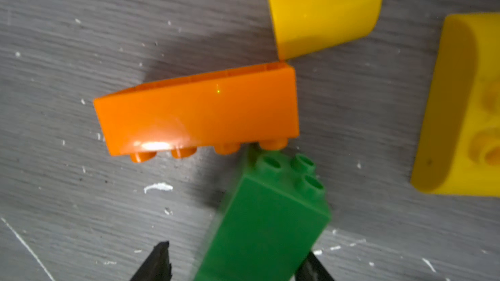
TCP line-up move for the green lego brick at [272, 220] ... right: 1.2 cm; up: 2.7 cm
